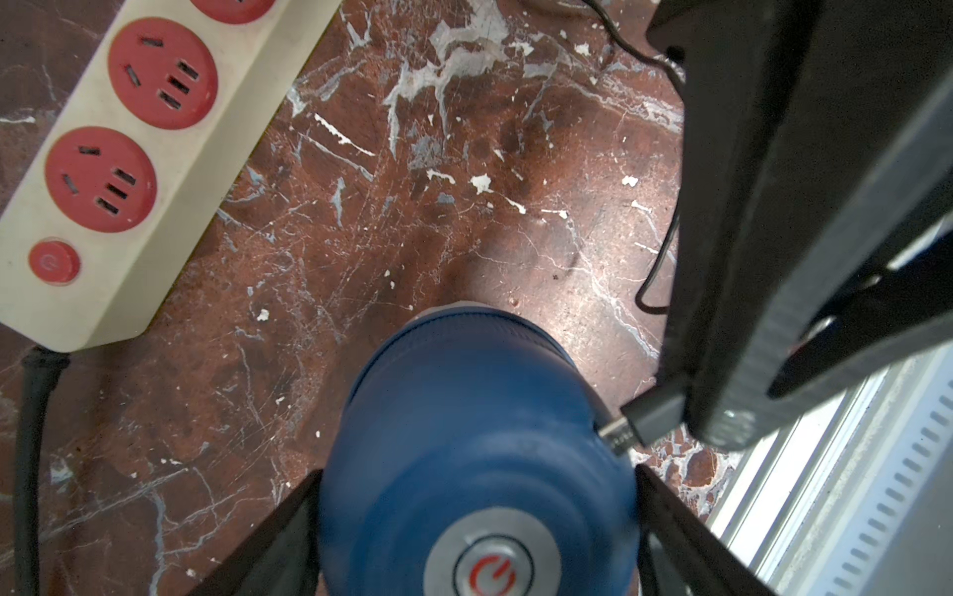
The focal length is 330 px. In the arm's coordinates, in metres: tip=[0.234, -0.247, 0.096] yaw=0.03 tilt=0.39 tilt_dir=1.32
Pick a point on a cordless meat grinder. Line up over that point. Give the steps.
Cordless meat grinder: at (479, 412)
Going straight down, the gripper lands at: (474, 485)
Gap right in the image ≈ -0.001 m
Gap up in the image ≈ 0.029 m
Image right, in the arm's axes = (cos(yaw), sin(yaw)) = (cos(0.03), sin(0.03)) = (1.000, 0.030)
Image up, in the arm's axes = (-sin(yaw), cos(yaw)) = (-0.030, 1.000)
Move = gap right × image right + gap up × image up = -0.001 × (1.000, 0.030) + 0.029 × (-0.030, 1.000) = (-0.002, 0.029) m
Target = tip + move = (0.234, -0.247) + (-0.002, 0.029) = (0.232, -0.218) m
Distance to move = √((-0.002)² + 0.029²) = 0.029 m
Lined up before moving (within 0.02 m)? 0.029 ≥ 0.02, so no
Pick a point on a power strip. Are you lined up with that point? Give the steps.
Power strip: at (102, 171)
Going straight down, the gripper lands at: (474, 485)
Gap right in the image ≈ -0.134 m
Gap up in the image ≈ 0.092 m
Image right, in the arm's axes = (cos(yaw), sin(yaw)) = (cos(0.03), sin(0.03)) = (1.000, 0.030)
Image up, in the arm's axes = (-sin(yaw), cos(yaw)) = (-0.030, 1.000)
Move = gap right × image right + gap up × image up = -0.134 × (1.000, 0.030) + 0.092 × (-0.030, 1.000) = (-0.137, 0.088) m
Target = tip + move = (0.234, -0.247) + (-0.137, 0.088) = (0.097, -0.159) m
Distance to move = √((-0.137)² + 0.088²) = 0.163 m
Lined up (within 0.02 m)? 0.163 ≥ 0.02, so no
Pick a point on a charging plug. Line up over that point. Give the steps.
Charging plug: at (637, 420)
Going straight down, the gripper lands at: (474, 485)
Gap right in the image ≈ 0.033 m
Gap up in the image ≈ 0.027 m
Image right, in the arm's axes = (cos(yaw), sin(yaw)) = (cos(0.03), sin(0.03)) = (1.000, 0.030)
Image up, in the arm's axes = (-sin(yaw), cos(yaw)) = (-0.030, 1.000)
Move = gap right × image right + gap up × image up = 0.033 × (1.000, 0.030) + 0.027 × (-0.030, 1.000) = (0.032, 0.028) m
Target = tip + move = (0.234, -0.247) + (0.032, 0.028) = (0.266, -0.219) m
Distance to move = √(0.032² + 0.028²) = 0.043 m
Lined up before moving (within 0.02 m)? 0.043 ≥ 0.02, so no
